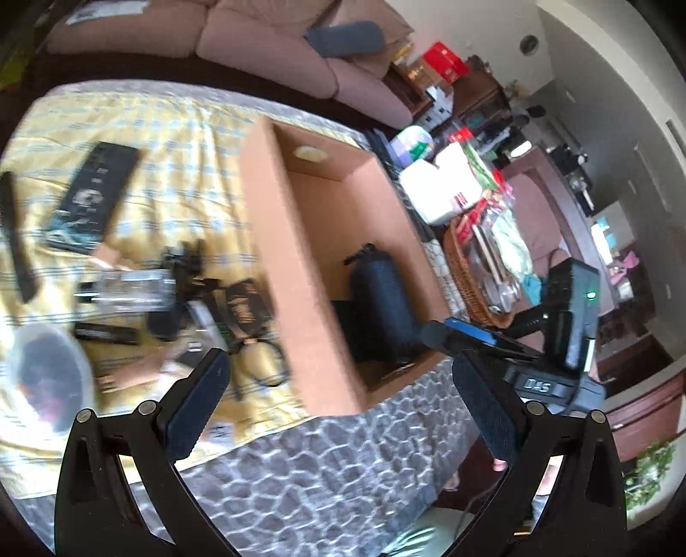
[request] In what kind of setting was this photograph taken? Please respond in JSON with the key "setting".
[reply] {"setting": "indoor living area of a home"}
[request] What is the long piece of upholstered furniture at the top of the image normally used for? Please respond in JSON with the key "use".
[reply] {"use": "sitting"}
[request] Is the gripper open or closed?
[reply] It is open.
[request] Which is the more distant of the open cardboard box located at <274, 240> and the white box located at <441, 188>? Answer in a sentence.
[reply] Given the open cardboard box located at <274, 240> and the white box located at <441, 188>, the farther one from the lens is the white box.
[request] Would you say the spot at <481, 405> is behind the spot at <146, 142>, depth-wise, from the camera's view?
[reply] no
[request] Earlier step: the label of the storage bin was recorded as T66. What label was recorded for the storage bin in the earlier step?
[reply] T66
